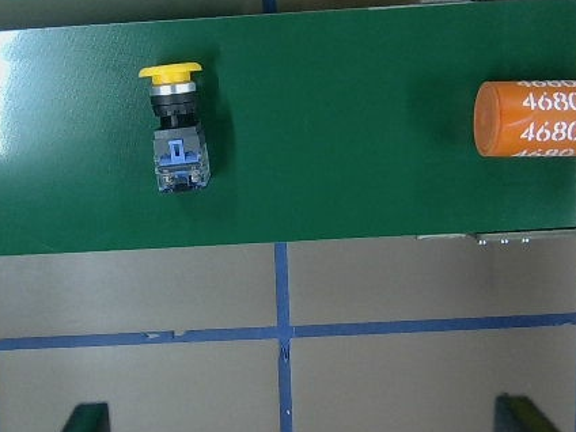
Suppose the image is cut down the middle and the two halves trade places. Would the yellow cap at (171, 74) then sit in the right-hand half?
Yes.
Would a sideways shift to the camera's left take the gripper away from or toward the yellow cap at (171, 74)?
Toward.
